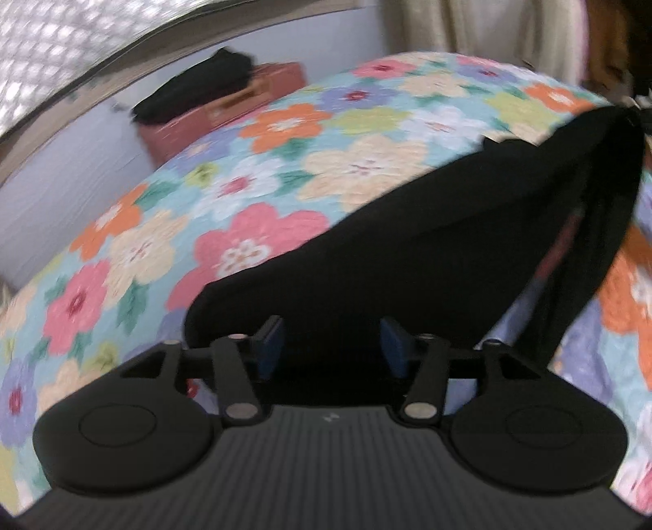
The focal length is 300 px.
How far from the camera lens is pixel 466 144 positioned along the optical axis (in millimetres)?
364

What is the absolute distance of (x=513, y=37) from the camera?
2.977ft

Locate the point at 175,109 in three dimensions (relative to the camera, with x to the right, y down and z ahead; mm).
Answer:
(-327, -308, 532)

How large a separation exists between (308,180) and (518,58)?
1190mm

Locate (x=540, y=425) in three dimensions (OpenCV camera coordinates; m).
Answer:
(0.046, 0.038, 0.047)

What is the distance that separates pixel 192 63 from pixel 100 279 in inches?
28.31

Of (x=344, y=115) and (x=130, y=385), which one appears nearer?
(x=130, y=385)

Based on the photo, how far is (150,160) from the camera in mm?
779

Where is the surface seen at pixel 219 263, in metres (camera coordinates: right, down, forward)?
(-0.116, 0.010, 0.303)

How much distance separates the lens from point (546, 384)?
0.060 metres

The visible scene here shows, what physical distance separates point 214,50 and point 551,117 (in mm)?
906

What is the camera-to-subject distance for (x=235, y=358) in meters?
0.085

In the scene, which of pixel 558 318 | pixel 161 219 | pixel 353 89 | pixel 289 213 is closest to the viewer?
pixel 558 318

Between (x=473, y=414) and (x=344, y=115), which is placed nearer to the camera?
(x=473, y=414)

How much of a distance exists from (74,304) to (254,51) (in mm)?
909

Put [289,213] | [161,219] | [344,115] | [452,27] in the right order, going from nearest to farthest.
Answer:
[289,213]
[161,219]
[344,115]
[452,27]

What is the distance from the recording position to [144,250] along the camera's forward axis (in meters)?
0.353

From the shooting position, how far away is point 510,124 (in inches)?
15.48

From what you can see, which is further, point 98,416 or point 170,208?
point 170,208

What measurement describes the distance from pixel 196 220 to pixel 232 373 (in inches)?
13.09

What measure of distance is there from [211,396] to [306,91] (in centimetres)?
62.1

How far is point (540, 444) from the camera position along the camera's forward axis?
0.042 metres

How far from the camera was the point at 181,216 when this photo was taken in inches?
15.07
